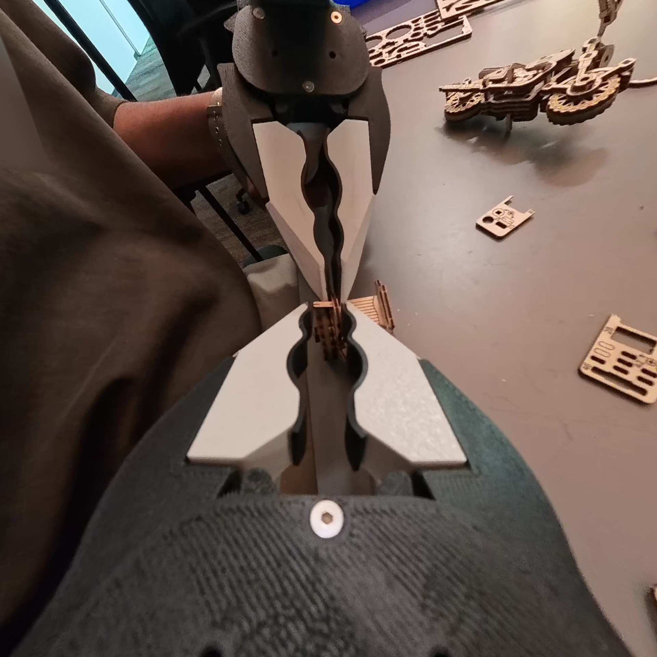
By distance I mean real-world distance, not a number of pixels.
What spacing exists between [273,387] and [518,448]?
0.13 metres

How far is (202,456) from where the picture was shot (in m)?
0.06

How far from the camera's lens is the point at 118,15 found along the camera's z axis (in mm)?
3506

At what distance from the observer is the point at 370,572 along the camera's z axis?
0.04 metres

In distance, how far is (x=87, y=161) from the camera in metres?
0.21

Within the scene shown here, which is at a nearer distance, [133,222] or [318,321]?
[318,321]

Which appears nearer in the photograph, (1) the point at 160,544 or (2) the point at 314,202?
(1) the point at 160,544

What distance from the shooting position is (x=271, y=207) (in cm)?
14.6

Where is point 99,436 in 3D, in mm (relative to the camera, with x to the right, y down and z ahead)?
(-133, 63, 160)

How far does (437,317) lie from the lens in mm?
175

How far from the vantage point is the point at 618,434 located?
0.411 feet

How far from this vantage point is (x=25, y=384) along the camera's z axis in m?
0.14

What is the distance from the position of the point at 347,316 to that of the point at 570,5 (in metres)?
0.42

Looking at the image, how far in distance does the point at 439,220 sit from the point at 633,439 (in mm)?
165

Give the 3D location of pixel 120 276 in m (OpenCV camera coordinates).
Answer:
(-0.153, -0.038, 0.203)

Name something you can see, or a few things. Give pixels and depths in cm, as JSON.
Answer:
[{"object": "built wooden model", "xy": [533, 92], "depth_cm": 19.5}]

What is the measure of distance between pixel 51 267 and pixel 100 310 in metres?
0.04
